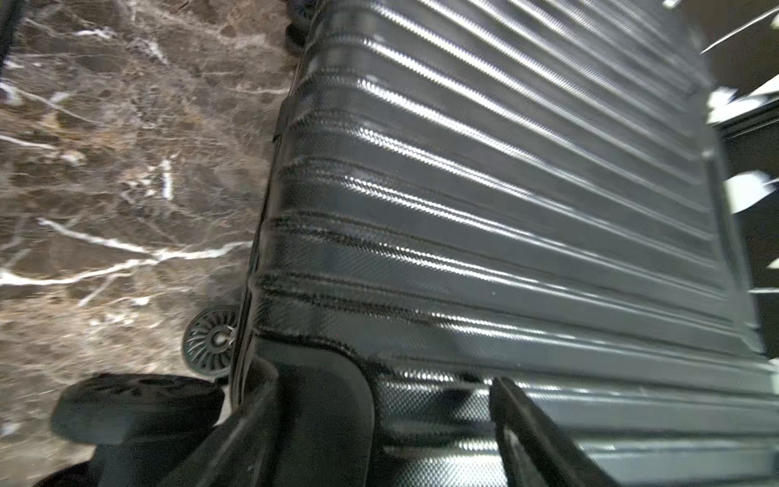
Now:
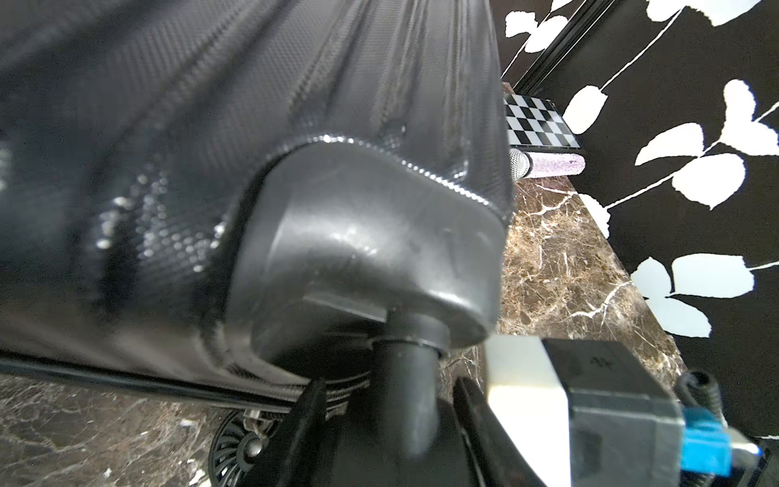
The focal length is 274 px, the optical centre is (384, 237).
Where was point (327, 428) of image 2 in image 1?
on the gripper
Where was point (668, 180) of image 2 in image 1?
out of view
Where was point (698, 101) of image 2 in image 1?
out of view
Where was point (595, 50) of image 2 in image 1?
out of view
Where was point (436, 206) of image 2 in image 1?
out of view
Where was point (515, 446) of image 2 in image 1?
out of view
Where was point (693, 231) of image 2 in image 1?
out of view
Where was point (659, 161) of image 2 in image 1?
out of view
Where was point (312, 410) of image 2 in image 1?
on the gripper
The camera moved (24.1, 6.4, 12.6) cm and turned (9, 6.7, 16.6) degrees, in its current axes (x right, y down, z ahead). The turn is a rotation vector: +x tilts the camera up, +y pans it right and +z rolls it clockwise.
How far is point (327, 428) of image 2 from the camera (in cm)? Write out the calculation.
Match in image 1: it moves with the camera, so can't triangulate
Estimated depth ≈ 6.9 cm
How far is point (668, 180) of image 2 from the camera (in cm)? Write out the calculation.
Match in image 1: out of view, so can't triangulate
Estimated depth ≈ 48.0 cm
